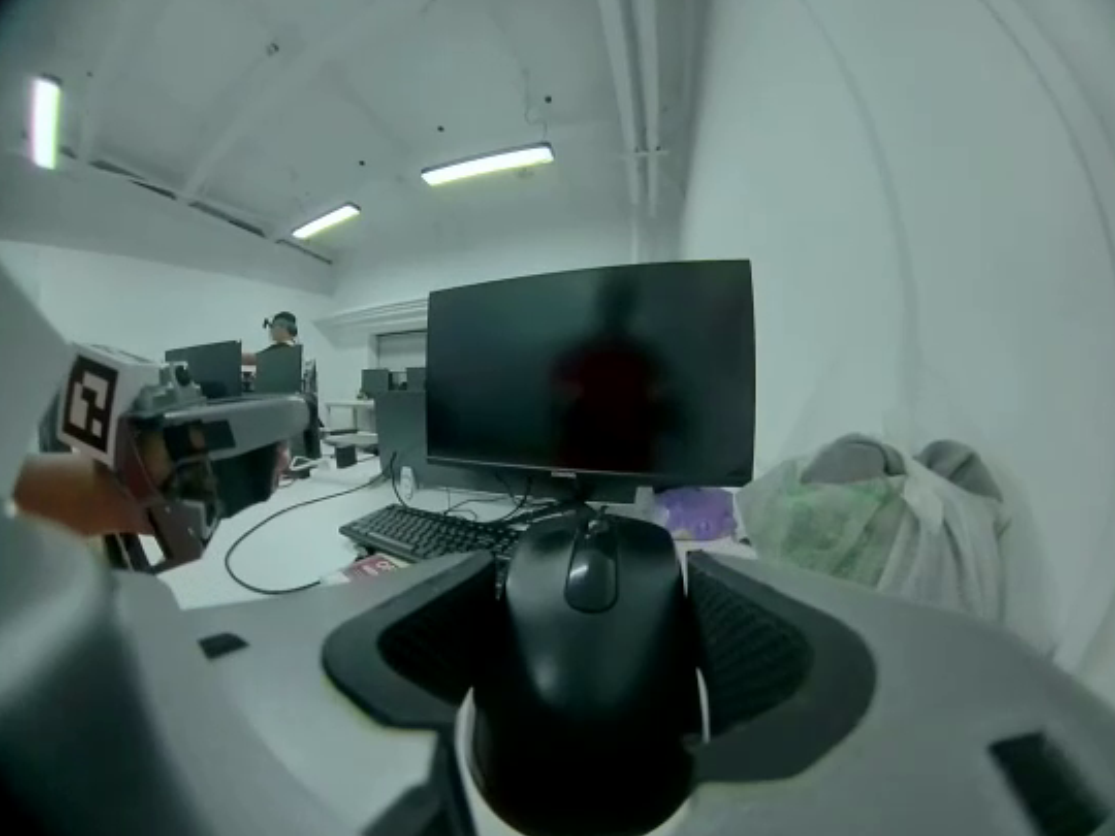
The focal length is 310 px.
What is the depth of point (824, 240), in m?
0.528
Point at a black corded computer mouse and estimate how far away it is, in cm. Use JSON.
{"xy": [589, 678], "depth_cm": 6.2}
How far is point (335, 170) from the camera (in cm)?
250.5
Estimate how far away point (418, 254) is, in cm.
388.2
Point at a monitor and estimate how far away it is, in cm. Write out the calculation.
Position in the image: (589, 376)
Edges: (589, 269), (589, 475)
Size in the image = 475 − 269 = 206 px
Actual size ≈ 35.9 cm
Depth = focal length × actual size ÷ size in the image = 310 × 35.9 ÷ 206 = 54.0 cm
